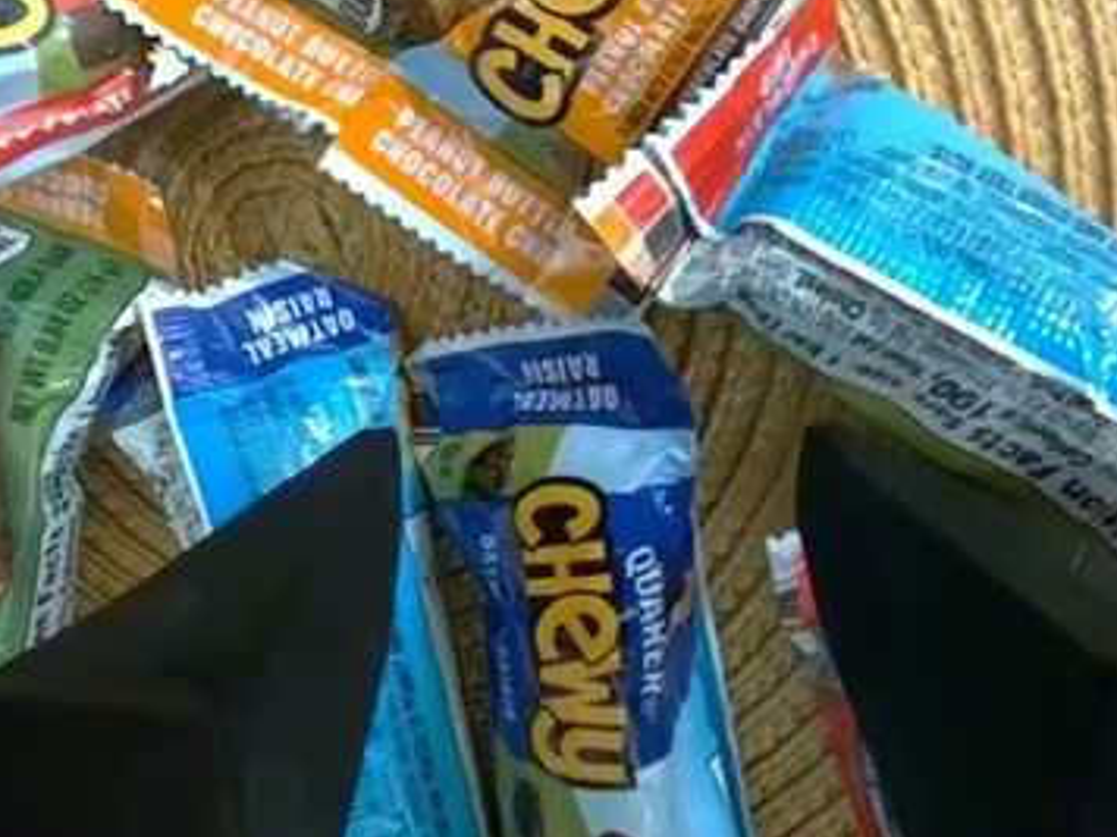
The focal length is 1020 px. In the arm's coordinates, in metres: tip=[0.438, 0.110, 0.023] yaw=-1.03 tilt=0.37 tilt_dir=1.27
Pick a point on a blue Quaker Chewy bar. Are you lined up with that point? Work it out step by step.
Blue Quaker Chewy bar: pixel (556, 440)
Going straight down, the gripper lands at: (619, 439)
Error right in the picture ≈ -0.007 m
Error up in the picture ≈ 0.000 m
Picture right, in the arm's axes = (cos(yaw), sin(yaw)) = (cos(-1.03), sin(-1.03)) = (0.515, -0.857)
Picture up, in the arm's axes = (-sin(yaw), cos(yaw)) = (0.857, 0.515)
Move = error right × picture right + error up × picture up = -0.007 × (0.515, -0.857) + 0.000 × (0.857, 0.515) = (-0.004, 0.006) m
New position = tip + move = (0.438, 0.110) + (-0.004, 0.006) = (0.434, 0.116) m
Length of the move = √((-0.004)² + 0.006²) = 0.007 m
Lined up (within 0.02 m)? 0.007 < 0.02, so yes
